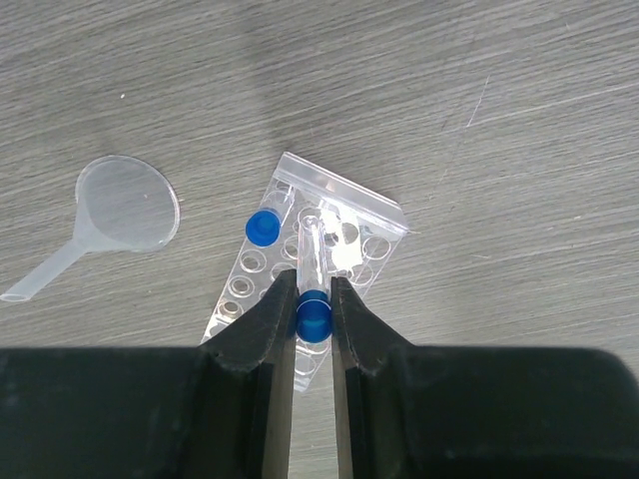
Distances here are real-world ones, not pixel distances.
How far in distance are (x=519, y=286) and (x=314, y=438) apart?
20.8cm

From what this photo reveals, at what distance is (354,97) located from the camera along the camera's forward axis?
0.683ft

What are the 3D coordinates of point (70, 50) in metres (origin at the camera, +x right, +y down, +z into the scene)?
(-0.131, -0.099, 0.202)

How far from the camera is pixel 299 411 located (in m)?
0.317

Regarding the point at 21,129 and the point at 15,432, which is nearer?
the point at 15,432

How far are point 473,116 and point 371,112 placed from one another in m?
0.055

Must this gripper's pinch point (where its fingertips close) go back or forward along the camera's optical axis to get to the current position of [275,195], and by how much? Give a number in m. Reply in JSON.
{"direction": "forward", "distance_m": 0.059}

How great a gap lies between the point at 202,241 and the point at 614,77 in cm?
24.8

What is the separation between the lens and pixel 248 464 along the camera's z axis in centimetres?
6.5

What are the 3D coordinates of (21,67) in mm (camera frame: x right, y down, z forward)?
(-160, -92, 206)

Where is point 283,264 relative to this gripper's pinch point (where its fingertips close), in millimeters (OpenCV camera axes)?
(-20, -2, 86)

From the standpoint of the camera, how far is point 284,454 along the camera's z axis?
8.9 centimetres

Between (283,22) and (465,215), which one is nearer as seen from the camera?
(283,22)

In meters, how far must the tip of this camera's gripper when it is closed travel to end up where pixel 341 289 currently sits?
0.026

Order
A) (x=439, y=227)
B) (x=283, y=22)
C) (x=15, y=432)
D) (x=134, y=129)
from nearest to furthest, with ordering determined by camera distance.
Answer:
1. (x=15, y=432)
2. (x=283, y=22)
3. (x=134, y=129)
4. (x=439, y=227)

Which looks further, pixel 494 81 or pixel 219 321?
pixel 219 321

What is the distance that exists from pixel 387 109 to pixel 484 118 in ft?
0.174

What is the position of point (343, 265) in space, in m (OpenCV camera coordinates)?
(0.013, 0.016, 0.230)

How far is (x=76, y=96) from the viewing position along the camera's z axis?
0.212 meters

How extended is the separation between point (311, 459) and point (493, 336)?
0.636 ft

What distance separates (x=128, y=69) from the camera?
205mm

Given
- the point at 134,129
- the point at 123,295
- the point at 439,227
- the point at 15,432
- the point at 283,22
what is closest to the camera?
the point at 15,432

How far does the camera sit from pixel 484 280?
0.256m

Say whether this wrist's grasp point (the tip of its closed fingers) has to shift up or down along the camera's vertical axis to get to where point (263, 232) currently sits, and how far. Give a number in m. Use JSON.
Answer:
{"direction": "up", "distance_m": 0.021}

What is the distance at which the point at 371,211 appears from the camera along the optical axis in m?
0.217

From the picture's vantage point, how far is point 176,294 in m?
0.268

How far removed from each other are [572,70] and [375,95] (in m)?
0.101
